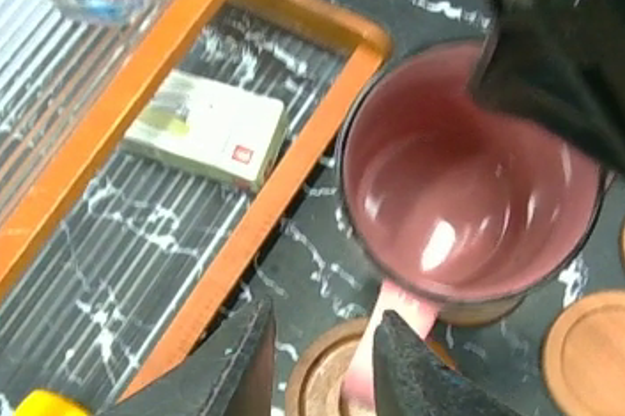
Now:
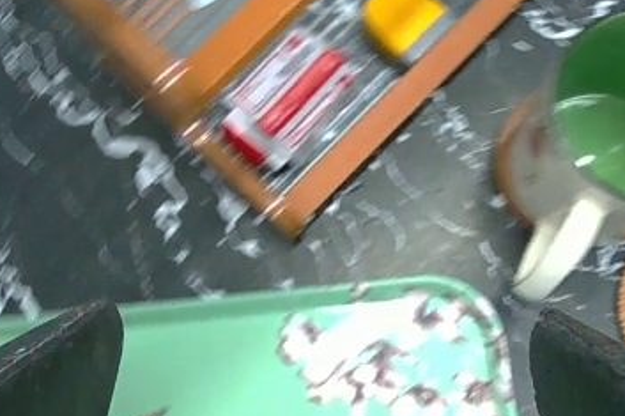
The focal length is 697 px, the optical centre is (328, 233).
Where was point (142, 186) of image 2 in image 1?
out of view
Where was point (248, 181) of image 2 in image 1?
out of view
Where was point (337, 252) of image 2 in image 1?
out of view
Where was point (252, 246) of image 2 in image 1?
out of view
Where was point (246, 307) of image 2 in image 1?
out of view
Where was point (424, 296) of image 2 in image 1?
out of view
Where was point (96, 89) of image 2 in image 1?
out of view
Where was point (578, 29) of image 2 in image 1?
hidden
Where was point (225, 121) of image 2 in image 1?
out of view
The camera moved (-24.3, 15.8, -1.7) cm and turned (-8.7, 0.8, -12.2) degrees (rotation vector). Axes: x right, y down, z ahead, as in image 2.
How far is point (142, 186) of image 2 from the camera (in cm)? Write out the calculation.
In image 1: out of view, so can't triangulate
Estimated depth: about 46.1 cm
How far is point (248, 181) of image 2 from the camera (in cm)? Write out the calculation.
In image 1: out of view, so can't triangulate
Estimated depth: about 41.5 cm
